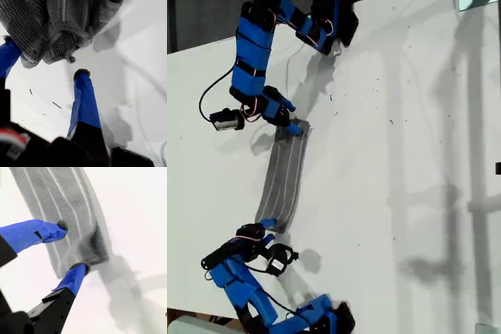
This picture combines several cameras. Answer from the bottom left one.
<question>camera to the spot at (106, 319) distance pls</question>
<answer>214 millimetres</answer>
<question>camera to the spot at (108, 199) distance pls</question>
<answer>186 millimetres</answer>
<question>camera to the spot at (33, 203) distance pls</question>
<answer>233 millimetres</answer>
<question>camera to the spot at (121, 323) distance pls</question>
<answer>206 millimetres</answer>
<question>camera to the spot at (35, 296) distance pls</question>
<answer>255 millimetres</answer>
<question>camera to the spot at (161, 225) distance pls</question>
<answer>167 millimetres</answer>
